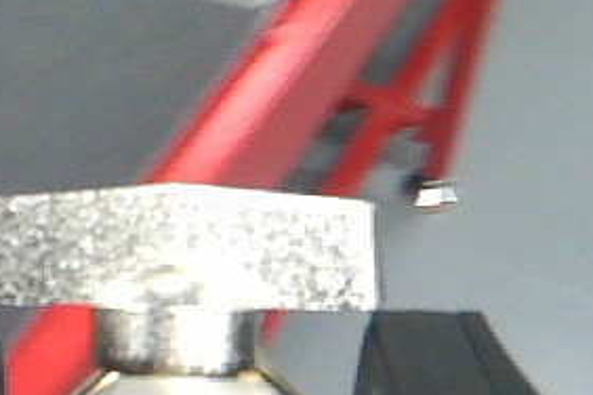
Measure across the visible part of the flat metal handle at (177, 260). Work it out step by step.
Physical size ≈ 2.0 cm
Opposite edges: (177, 185), (177, 370)
Apparent size = 370 - 185 = 185 px
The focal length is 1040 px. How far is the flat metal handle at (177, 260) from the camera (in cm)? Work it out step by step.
Depth = focal length * physical size / apparent size = 1040 * 2.0 / 185 = 11.2 cm
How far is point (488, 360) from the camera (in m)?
0.105
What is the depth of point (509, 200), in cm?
214.6
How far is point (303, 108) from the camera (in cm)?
62.6
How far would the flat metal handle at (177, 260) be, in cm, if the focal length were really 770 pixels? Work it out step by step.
Depth = focal length * physical size / apparent size = 770 * 2.0 / 185 = 8.3 cm
